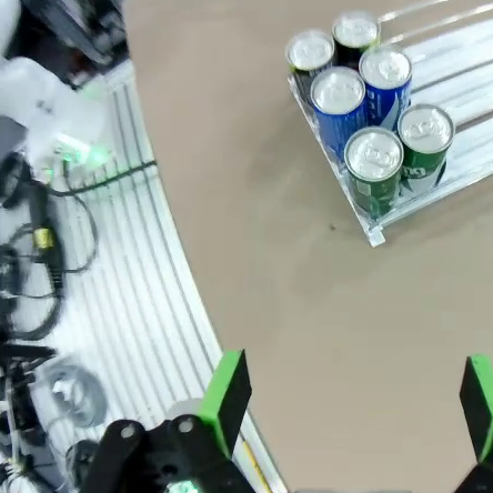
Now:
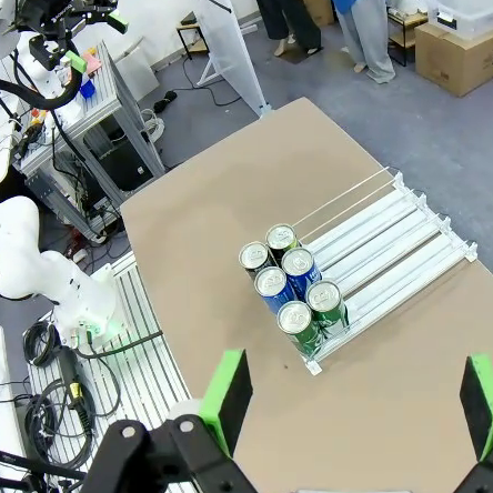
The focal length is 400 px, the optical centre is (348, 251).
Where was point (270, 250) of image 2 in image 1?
[337, 47]
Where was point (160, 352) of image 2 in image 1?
[153, 187]
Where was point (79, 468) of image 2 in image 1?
[45, 338]
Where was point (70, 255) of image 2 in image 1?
[69, 78]
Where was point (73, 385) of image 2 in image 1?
[42, 232]
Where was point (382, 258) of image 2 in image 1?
[486, 97]
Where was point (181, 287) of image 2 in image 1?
[190, 99]
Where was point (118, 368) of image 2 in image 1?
[98, 208]
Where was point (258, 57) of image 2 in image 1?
out of view
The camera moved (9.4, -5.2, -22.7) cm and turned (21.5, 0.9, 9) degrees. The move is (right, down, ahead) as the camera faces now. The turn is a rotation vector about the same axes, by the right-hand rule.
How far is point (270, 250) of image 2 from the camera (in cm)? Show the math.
Same point in image 1: (337, 47)
Lens distortion: too large to triangulate
Depth by eye ≈ 68.3 cm
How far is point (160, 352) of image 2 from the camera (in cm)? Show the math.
Same point in image 1: (153, 187)
Lens distortion: too large to triangulate
Depth by eye ≈ 85.9 cm
